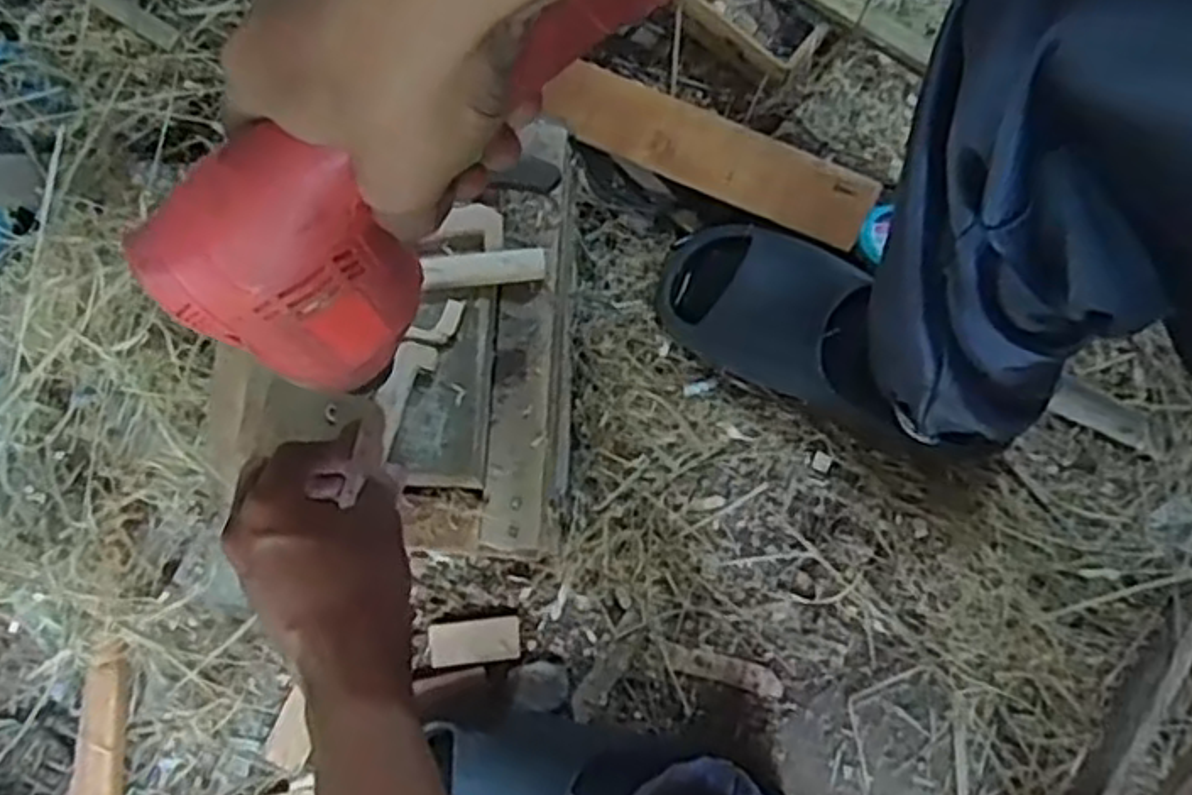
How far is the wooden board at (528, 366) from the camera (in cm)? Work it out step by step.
Edge pixels: (555, 125), (519, 557)
Real size: about 24.8 cm
Apparent size = sqrt((555 - 519)^2 + (557 - 125)^2) = 433 px
Focal length: about 950 px
Distance from the camera = focal length * real size / apparent size = 950 * 24.8 / 433 = 54.4 cm
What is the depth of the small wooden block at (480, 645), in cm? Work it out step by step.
Edge pixels: (426, 647), (520, 637)
Real size: about 6.6 cm
Apparent size = sqrt((520 - 426)^2 + (647 - 637)^2) = 95 px
Distance from the camera = focal length * real size / apparent size = 950 * 6.6 / 95 = 66.0 cm
